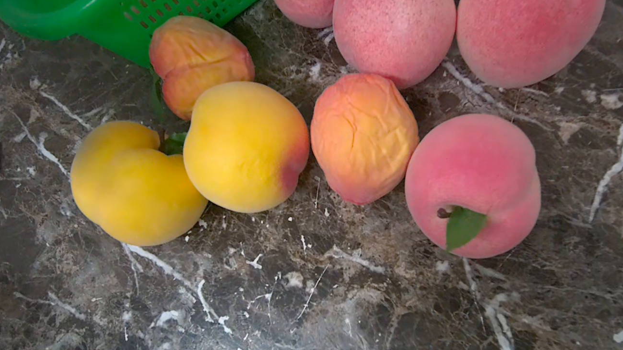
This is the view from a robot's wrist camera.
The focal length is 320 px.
> If this photo were mirrored horizontally, which would appear on the left, the leaf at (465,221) or the yellow peach at (362,125)?
the leaf
> Shifting my gaze from the yellow peach at (362,125) to the pink peach at (472,164) in this shot, do my eyes move right or left?
right
> To push the pink peach at (472,164) off the nearer of the photo's left and right edges, which side of it do I poke, left or right?
left
> Which of the leaf or the pink peach at (472,164) survives longer if the picture is cropped upward from its bottom?
the pink peach
> If the right half of the photo were blacked out, could you still see the leaf?
no
> Scanning this photo from top to bottom, which of the leaf or the yellow peach at (362,125) do you reach last?
the leaf
